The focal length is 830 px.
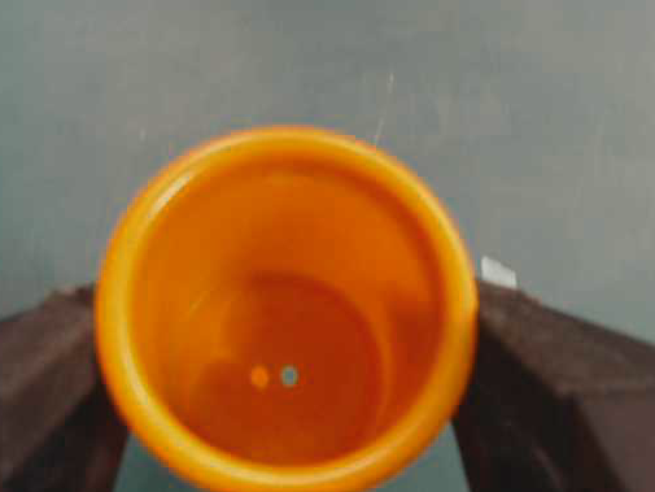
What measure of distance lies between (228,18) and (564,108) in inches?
5.32

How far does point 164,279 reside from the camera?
5.25 inches

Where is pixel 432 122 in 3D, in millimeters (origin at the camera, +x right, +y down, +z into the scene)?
(39, -46, 312)

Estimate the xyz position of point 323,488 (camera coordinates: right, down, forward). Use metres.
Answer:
(0.000, 0.031, 0.107)

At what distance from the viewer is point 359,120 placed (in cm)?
30.9

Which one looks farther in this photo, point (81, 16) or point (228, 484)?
point (81, 16)

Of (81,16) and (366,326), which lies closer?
(366,326)

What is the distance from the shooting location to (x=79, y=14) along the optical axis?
0.325m

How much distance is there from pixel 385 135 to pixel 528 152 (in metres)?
0.053

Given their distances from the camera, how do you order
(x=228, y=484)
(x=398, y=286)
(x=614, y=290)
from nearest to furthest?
(x=228, y=484) < (x=398, y=286) < (x=614, y=290)

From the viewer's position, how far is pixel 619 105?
1.055 feet

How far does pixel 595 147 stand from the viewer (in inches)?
12.26

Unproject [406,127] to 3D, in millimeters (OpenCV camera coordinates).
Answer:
(29, -44, 309)

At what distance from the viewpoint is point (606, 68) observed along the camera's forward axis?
0.331 meters

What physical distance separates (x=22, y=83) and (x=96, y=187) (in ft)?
0.185

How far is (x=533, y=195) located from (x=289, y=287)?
166 millimetres

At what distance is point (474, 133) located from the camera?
0.311 meters

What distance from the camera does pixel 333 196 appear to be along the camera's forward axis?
138 millimetres

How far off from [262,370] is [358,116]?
173mm

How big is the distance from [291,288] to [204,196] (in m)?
0.032

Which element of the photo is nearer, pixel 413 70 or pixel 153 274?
pixel 153 274

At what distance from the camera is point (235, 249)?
149mm

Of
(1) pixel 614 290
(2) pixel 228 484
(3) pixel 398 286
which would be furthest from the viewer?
(1) pixel 614 290
